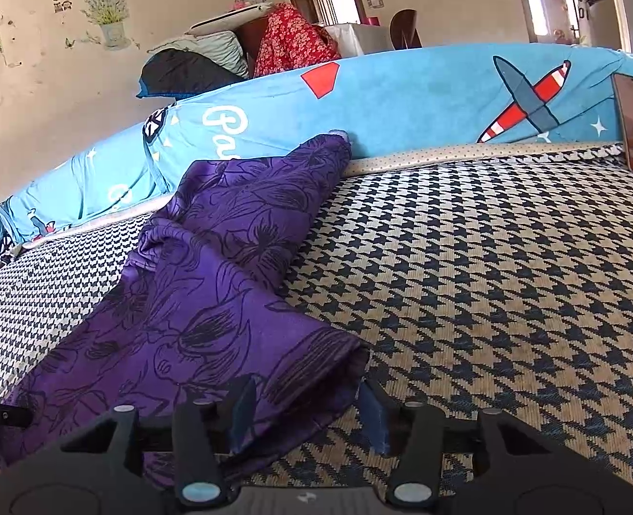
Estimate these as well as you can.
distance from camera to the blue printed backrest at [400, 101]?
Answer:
484 mm
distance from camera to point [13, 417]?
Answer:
202 mm
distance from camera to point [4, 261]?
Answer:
750 mm
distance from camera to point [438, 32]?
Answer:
3108 mm
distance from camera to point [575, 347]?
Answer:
169 mm
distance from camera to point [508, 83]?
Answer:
426 mm
